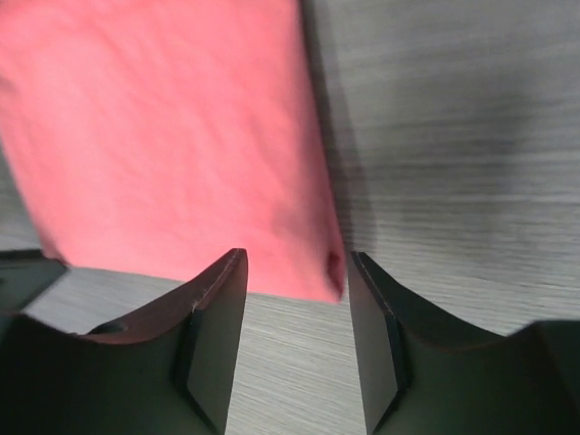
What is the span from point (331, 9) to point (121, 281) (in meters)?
0.258

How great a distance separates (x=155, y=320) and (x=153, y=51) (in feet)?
0.481

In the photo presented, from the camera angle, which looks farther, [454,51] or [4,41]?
[4,41]

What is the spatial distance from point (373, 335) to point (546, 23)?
0.102 metres

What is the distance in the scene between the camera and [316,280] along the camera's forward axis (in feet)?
0.586

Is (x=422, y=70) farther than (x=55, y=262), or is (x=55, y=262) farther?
(x=55, y=262)

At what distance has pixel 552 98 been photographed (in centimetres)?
11.7

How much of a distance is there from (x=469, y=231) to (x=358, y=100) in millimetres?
65

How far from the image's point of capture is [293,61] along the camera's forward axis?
151 mm

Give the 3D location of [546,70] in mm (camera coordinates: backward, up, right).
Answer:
(-116, 44, 77)

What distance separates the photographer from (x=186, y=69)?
0.586ft

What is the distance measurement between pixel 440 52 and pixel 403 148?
0.117ft

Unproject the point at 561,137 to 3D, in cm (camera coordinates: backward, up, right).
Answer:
(-12.0, 2.5, 8.4)

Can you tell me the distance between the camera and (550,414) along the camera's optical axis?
3.3 centimetres

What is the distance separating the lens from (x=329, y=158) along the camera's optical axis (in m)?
0.170

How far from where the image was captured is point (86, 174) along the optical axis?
0.782 feet

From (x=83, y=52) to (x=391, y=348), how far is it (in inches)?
8.37

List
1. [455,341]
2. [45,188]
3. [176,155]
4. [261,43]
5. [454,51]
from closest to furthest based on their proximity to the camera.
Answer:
[455,341]
[454,51]
[261,43]
[176,155]
[45,188]

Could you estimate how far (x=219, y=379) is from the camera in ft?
0.333

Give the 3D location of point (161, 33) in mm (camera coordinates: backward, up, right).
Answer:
(-178, 82, -57)

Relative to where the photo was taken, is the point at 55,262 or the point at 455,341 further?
the point at 55,262

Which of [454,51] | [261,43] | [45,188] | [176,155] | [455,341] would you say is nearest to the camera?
[455,341]

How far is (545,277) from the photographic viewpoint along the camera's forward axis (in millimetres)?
137
